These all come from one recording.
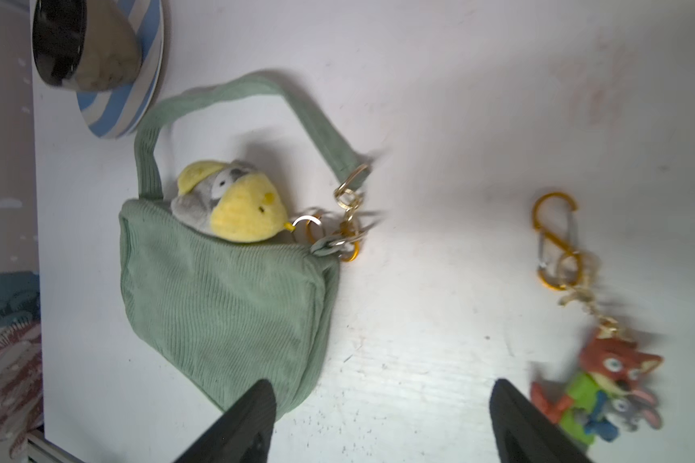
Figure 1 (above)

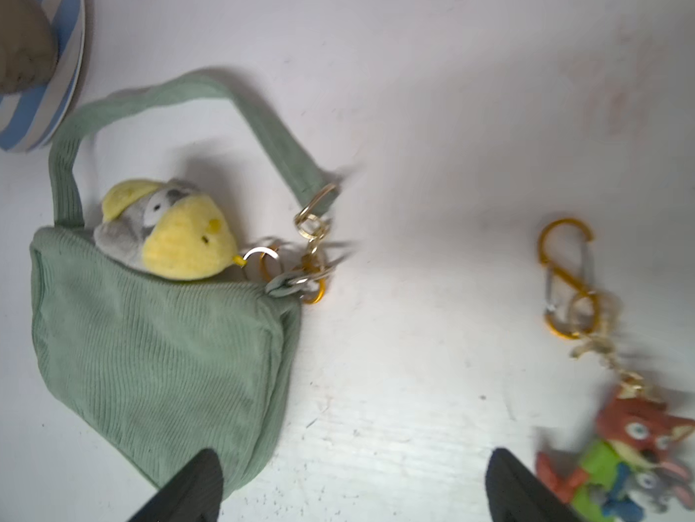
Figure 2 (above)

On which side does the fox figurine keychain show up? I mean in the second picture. right
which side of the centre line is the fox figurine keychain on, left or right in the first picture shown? right
